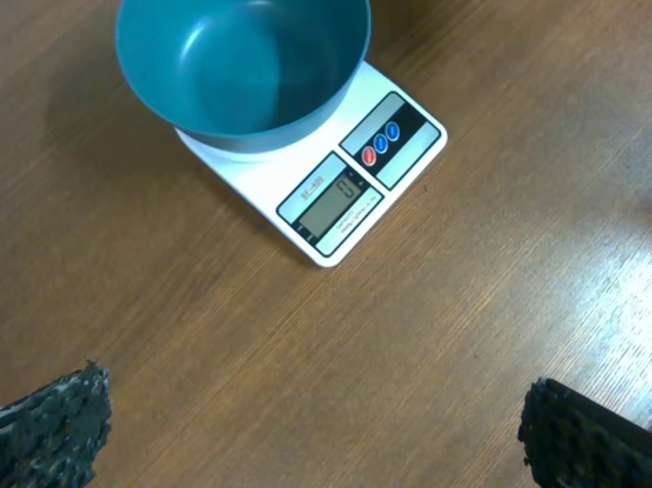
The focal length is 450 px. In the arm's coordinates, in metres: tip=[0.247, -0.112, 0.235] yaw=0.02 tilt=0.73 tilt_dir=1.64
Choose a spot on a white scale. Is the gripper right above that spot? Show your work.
White scale: at (324, 184)
Where the gripper would land: (335, 376)
Offset right in the picture ~ -0.009 m
Offset up in the picture ~ 0.144 m
Picture right, in the arm's axes = (cos(yaw), sin(yaw)) = (cos(0.02), sin(0.02)) = (1.000, 0.020)
Picture up, in the arm's axes = (-sin(yaw), cos(yaw)) = (-0.020, 1.000)
Move = offset right * picture right + offset up * picture up = -0.009 * (1.000, 0.020) + 0.144 * (-0.020, 1.000) = (-0.012, 0.144) m
Goal = tip + move = (0.247, -0.112) + (-0.012, 0.144) = (0.235, 0.032) m
Distance to move = sqrt((-0.012)**2 + 0.144**2) = 0.144 m
Lined up (within 0.02 m)? 0.144 >= 0.02, so no
